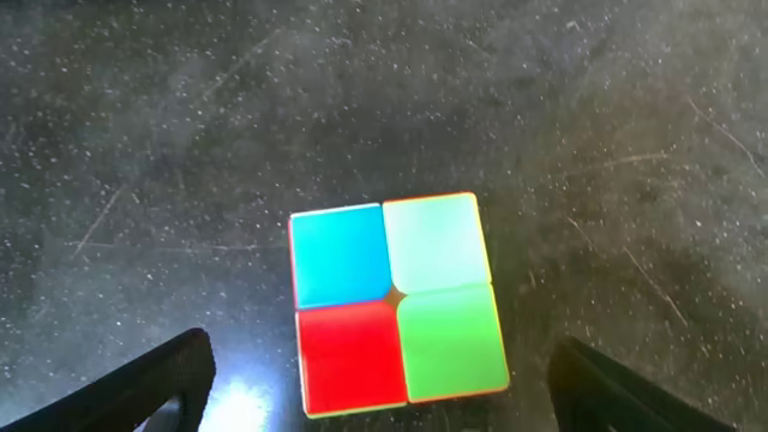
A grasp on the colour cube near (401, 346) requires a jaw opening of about 4.8cm.
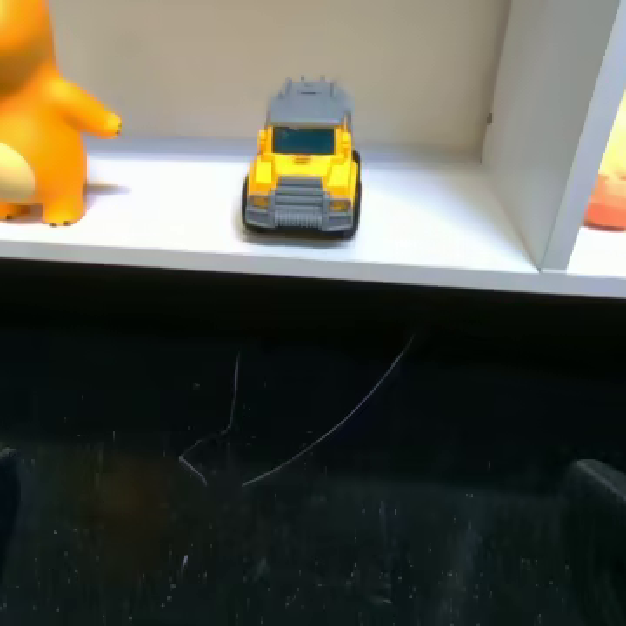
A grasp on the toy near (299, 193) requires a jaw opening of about 5.3cm.
